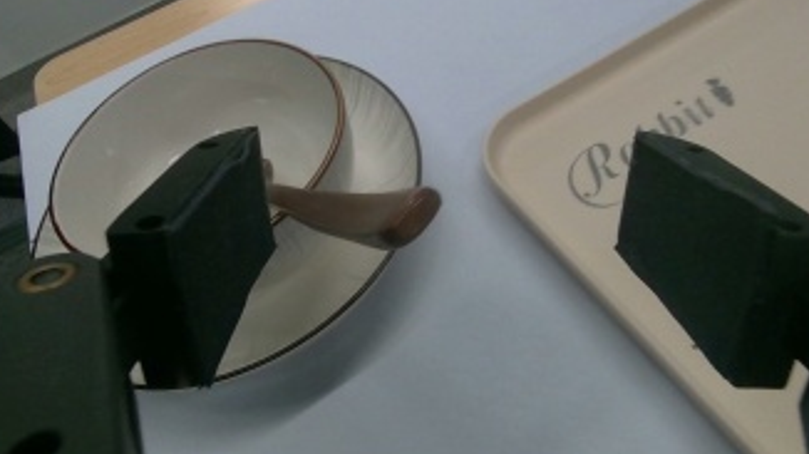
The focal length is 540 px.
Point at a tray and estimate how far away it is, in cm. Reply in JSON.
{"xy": [782, 73], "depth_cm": 26.7}
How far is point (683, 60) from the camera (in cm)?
28.4
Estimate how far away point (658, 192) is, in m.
0.098
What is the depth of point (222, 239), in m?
0.088
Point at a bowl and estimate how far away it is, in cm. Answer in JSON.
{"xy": [236, 85], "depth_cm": 24.6}
